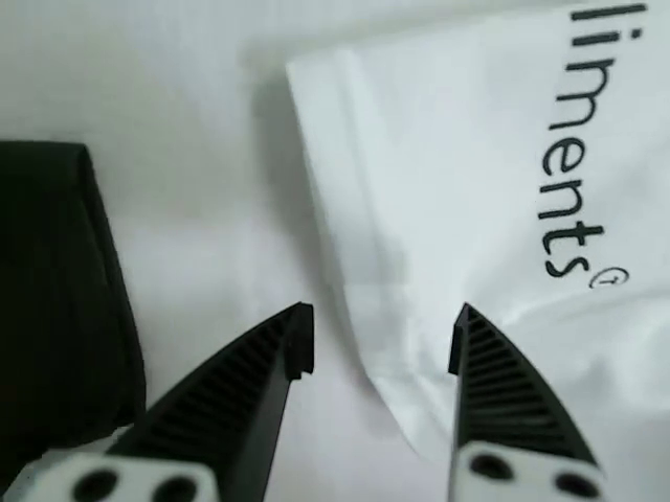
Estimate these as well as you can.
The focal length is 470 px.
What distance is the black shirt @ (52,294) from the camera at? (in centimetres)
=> 15cm
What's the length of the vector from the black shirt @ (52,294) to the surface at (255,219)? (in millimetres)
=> 70mm
